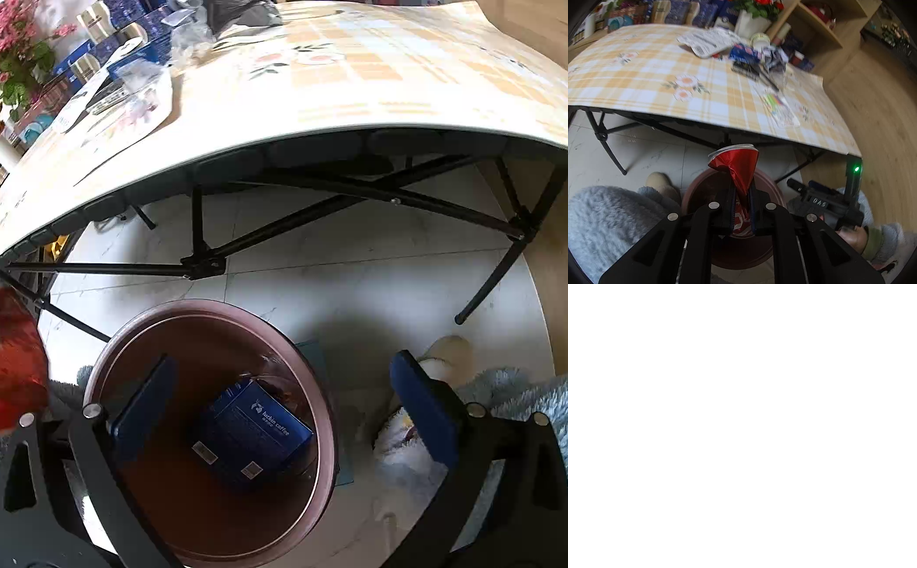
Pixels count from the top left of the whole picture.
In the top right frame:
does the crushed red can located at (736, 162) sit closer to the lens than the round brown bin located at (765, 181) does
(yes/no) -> Yes.
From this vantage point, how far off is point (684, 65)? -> 20.8 centimetres.
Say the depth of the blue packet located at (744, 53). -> 28.3 centimetres.
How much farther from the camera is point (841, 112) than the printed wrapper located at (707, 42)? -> 40.2 centimetres.
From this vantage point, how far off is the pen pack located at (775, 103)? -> 26.3 centimetres.
